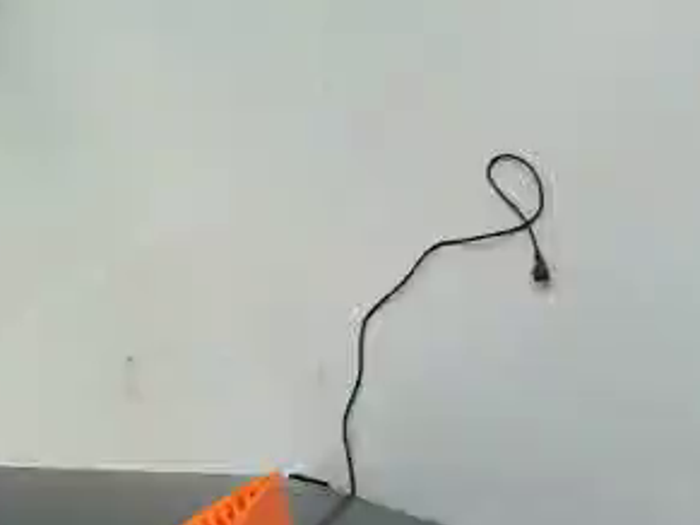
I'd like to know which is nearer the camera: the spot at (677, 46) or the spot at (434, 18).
The spot at (677, 46).
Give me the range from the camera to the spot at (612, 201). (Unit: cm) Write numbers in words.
Ninety-six centimetres.
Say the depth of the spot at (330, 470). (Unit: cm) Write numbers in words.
One hundred six centimetres.
